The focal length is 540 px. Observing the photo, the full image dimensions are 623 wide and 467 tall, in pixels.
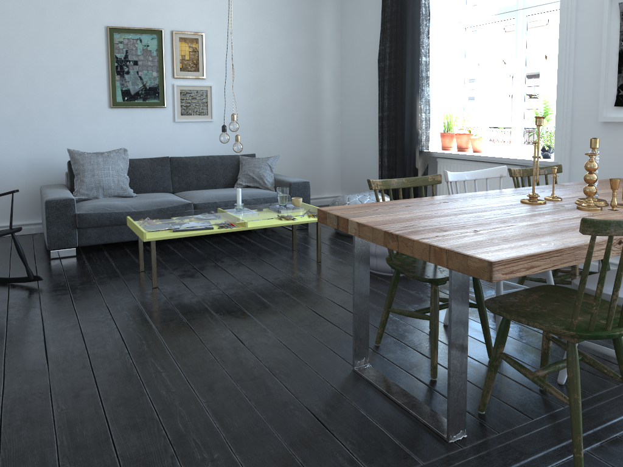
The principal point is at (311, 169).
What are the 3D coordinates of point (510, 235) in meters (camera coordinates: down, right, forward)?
(0.23, 0.69, 1.86)

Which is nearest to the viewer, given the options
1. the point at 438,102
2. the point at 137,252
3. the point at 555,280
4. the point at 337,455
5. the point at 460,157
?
the point at 337,455

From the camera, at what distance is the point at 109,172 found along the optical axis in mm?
4850

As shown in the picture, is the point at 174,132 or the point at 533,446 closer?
the point at 533,446

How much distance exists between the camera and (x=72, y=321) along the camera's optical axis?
2962mm

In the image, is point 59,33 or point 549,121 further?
point 59,33

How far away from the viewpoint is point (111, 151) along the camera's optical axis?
5.10m

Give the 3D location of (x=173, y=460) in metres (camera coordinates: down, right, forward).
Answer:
(0.96, -0.45, 1.77)

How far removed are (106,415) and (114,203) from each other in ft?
9.16

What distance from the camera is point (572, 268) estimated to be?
2.80m

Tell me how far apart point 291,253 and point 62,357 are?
7.04 feet

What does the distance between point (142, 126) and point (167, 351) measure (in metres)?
3.48

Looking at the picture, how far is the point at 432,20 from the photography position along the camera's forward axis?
17.6 ft

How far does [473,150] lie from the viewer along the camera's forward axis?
5055 mm

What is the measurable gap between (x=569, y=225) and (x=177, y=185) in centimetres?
412

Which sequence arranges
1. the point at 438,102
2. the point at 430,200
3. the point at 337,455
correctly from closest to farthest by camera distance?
the point at 337,455, the point at 430,200, the point at 438,102

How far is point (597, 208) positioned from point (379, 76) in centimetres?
369

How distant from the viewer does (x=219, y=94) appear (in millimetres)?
5983

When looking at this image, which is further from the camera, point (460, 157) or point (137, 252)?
point (460, 157)

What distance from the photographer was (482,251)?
163cm

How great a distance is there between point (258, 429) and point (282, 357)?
0.58 m

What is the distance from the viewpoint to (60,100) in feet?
17.1

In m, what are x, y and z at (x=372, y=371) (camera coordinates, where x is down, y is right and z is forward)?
(0.88, 0.27, 2.35)
